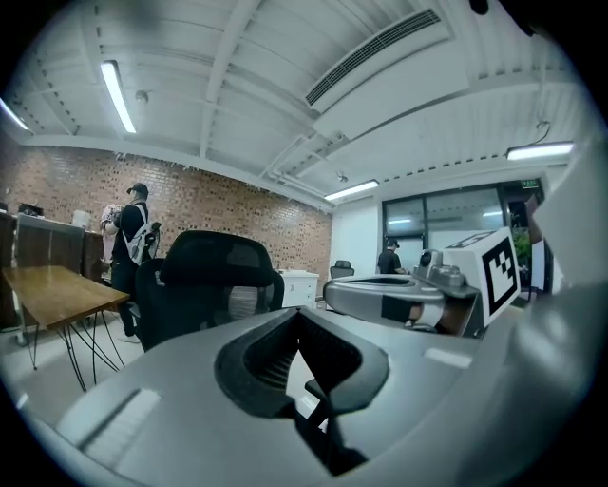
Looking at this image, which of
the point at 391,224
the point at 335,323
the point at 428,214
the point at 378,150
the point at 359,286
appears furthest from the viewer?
the point at 391,224

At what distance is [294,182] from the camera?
110.43 inches

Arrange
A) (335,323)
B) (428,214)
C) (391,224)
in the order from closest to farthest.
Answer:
(335,323) → (428,214) → (391,224)

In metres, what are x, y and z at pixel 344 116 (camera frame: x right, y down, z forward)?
(0.470, -1.283, 1.157)

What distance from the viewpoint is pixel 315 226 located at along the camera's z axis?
3.661 meters

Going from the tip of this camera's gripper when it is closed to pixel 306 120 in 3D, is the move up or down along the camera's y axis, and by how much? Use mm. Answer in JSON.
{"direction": "up", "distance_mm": 1694}

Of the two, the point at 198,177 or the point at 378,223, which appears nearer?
the point at 198,177

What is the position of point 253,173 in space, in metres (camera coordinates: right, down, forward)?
(-0.935, -1.407, 2.731)

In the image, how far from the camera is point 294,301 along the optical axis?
269.6 centimetres

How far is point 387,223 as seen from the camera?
3025 mm

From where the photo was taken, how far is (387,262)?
2351mm

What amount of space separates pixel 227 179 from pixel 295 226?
175.5 centimetres

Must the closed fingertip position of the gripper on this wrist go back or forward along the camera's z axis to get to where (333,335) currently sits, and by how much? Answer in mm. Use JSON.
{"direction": "back", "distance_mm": 35}

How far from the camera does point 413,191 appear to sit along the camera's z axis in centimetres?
253.7

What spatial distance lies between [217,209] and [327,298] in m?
2.708

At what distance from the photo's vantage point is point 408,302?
95 millimetres

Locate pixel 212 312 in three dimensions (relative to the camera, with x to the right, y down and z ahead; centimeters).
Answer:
(-27.3, 22.5, 38.8)

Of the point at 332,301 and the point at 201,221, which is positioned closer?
the point at 332,301

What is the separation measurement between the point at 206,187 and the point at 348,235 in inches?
129.01

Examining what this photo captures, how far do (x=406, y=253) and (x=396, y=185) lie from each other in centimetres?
144.2

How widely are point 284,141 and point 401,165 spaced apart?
84.70 inches

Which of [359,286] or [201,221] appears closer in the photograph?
[359,286]

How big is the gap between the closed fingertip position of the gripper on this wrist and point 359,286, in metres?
0.048

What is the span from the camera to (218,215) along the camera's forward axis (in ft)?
7.669

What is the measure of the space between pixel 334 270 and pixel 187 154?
3.624 metres

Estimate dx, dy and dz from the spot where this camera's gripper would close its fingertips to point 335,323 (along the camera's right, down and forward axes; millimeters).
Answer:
(15, -2, -29)

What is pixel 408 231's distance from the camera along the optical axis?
2636mm
